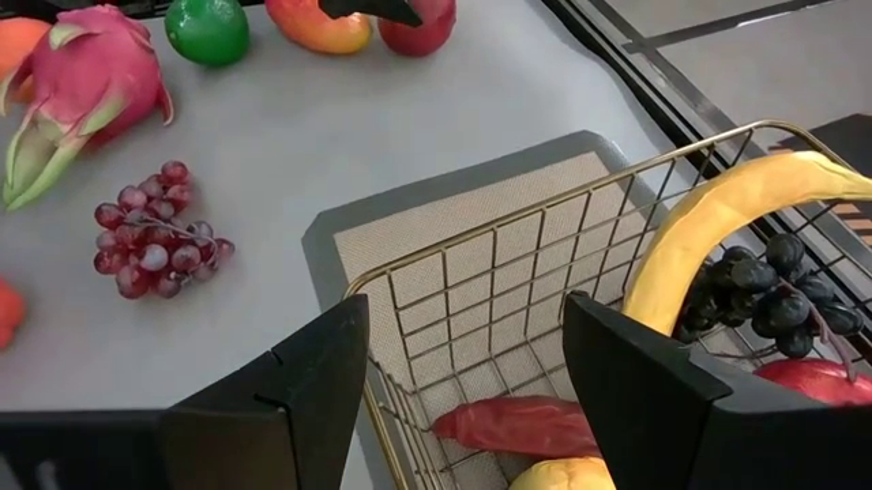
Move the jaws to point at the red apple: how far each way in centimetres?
right by 19.3cm / down by 9.3cm
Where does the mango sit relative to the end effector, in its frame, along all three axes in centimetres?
left by 12.1cm / up by 10.6cm / forward by 38.1cm
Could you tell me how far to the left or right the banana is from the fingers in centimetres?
right by 15.8cm
